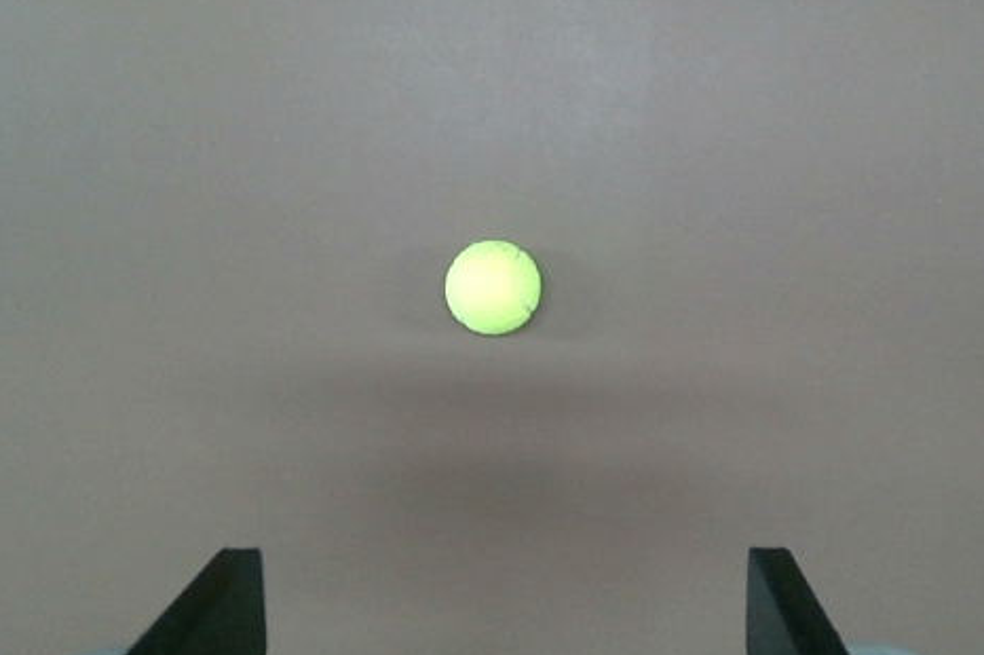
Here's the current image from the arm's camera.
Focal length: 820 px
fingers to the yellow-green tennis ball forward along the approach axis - 39.4 centimeters
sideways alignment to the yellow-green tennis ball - Left: 3.4 centimeters
